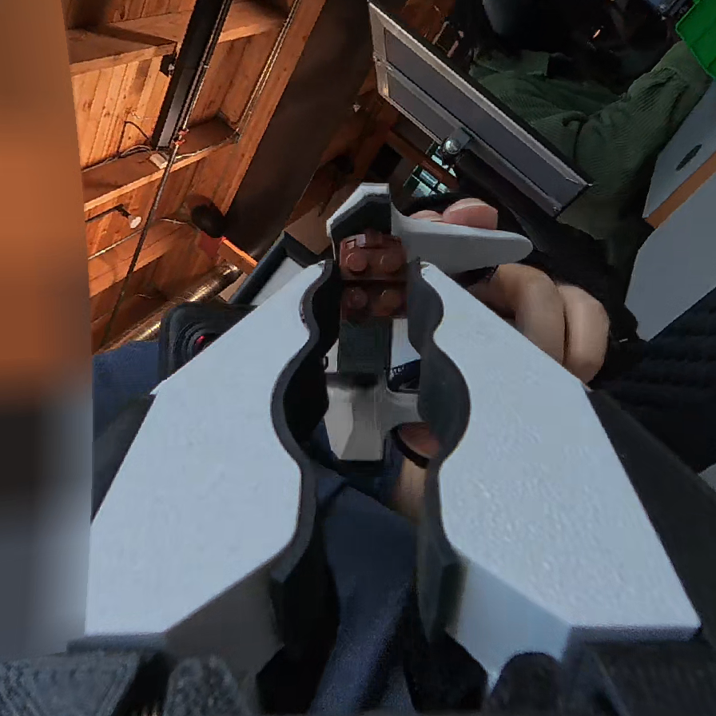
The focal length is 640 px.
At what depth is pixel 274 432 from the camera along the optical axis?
9.0 centimetres

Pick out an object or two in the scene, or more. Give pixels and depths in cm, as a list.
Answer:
- brown brick [371, 295]: 14.6 cm

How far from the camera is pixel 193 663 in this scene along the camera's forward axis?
0.063 meters

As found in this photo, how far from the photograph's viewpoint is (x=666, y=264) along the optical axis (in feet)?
1.749

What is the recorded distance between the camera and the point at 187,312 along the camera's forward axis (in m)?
0.280

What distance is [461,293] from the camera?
0.384 ft

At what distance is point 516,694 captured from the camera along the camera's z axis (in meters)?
0.059
